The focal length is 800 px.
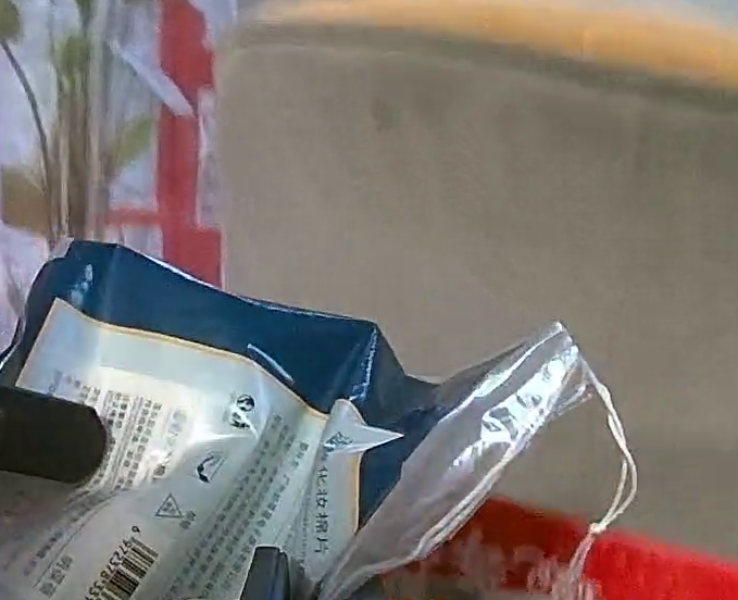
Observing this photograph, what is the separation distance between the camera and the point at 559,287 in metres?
0.329

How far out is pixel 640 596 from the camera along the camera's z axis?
0.302m

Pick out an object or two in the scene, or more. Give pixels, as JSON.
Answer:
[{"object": "thin white thread", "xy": [628, 469]}, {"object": "clear plastic bag", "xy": [461, 449]}]

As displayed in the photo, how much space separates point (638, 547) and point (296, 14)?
0.856 feet

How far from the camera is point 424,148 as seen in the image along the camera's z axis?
329mm

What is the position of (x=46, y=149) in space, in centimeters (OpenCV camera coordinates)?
(-29.0, -14.2, 69.1)

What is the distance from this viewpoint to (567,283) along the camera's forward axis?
12.83 inches

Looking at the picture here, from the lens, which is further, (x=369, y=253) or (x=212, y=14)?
(x=212, y=14)

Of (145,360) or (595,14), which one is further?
(595,14)

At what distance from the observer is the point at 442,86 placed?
0.311m

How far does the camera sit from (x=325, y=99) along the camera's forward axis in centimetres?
34.2

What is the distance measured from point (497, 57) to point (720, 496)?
0.727ft

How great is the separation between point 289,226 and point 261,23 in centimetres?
10.1

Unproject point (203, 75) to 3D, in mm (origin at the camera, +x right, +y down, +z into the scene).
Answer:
(-177, -248, 854)

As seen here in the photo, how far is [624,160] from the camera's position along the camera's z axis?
28.8 centimetres

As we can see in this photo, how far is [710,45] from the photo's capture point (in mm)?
267

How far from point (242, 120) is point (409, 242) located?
0.098 meters

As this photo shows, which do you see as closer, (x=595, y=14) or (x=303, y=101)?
(x=595, y=14)
